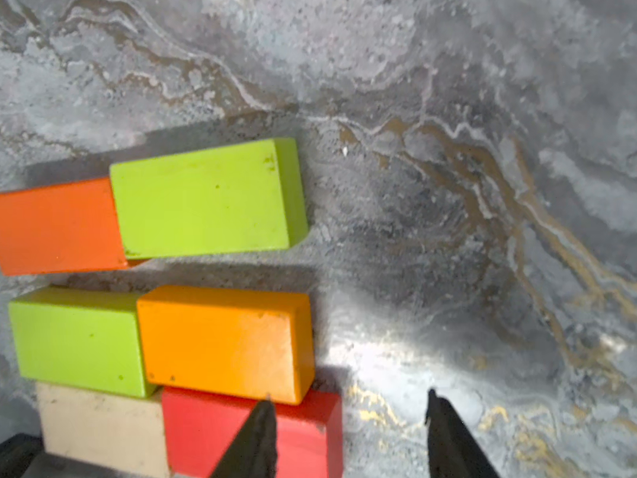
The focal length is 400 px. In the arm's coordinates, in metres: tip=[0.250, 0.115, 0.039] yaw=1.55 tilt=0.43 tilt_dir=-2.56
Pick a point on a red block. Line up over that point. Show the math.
Red block: pixel (198, 433)
Where the gripper would land: (383, 355)
Offset right in the picture ≈ -0.060 m
Offset up in the picture ≈ -0.028 m
Picture right, in the arm's axes = (cos(yaw), sin(yaw)) = (cos(1.55), sin(1.55)) = (0.021, 1.000)
Picture up, in the arm's axes = (-sin(yaw), cos(yaw)) = (-1.000, 0.021)
Move = offset right · picture right + offset up · picture up = -0.060 · (0.021, 1.000) + (-0.028) · (-1.000, 0.021) = (0.027, -0.061) m
New position = tip + move = (0.250, 0.115) + (0.027, -0.061) = (0.277, 0.054) m
Length of the move = √(0.027² + (-0.061)²) = 0.067 m
Lined up before moving (within 0.02 m)? 0.067 ≥ 0.02, so no
